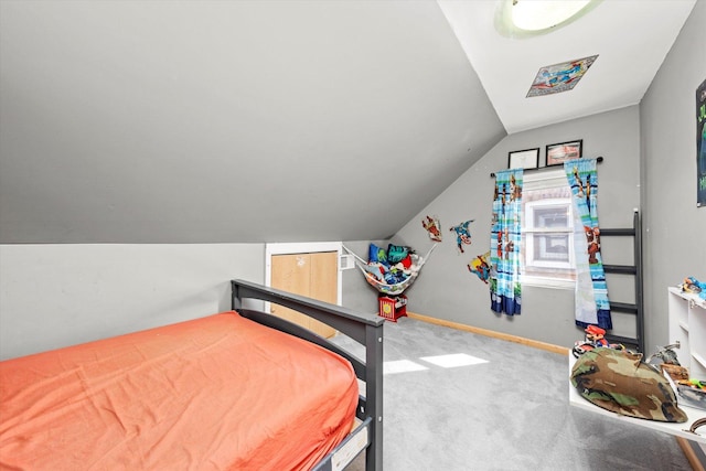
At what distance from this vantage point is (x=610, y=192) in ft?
7.79

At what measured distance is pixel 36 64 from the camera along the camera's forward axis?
83 cm

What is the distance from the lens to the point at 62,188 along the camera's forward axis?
1.16 metres

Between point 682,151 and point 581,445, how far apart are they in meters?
1.68

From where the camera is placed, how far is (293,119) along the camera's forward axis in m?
1.41

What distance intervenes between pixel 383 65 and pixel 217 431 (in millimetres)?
1665

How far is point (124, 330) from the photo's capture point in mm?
1583

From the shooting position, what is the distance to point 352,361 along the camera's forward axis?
1189mm

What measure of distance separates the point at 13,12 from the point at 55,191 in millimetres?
698

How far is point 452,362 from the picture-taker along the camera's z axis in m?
2.35

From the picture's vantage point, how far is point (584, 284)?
2402 millimetres

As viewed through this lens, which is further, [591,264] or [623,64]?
[591,264]

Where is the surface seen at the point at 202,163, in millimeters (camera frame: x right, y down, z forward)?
(-762, -363, 1359)

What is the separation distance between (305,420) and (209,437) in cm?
27

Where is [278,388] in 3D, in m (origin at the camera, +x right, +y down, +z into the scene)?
(-0.26, 0.54, 0.94)

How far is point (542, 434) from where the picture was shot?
1518 millimetres

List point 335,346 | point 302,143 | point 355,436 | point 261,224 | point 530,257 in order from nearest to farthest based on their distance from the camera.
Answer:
point 355,436, point 335,346, point 302,143, point 261,224, point 530,257

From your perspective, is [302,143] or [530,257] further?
[530,257]

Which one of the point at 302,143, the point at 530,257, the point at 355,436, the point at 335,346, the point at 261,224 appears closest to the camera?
the point at 355,436

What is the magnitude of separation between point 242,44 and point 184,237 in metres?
1.25

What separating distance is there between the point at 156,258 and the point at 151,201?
48 cm

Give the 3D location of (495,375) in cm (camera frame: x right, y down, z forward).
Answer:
(114, 112, 214)

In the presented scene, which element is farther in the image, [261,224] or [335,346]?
[261,224]
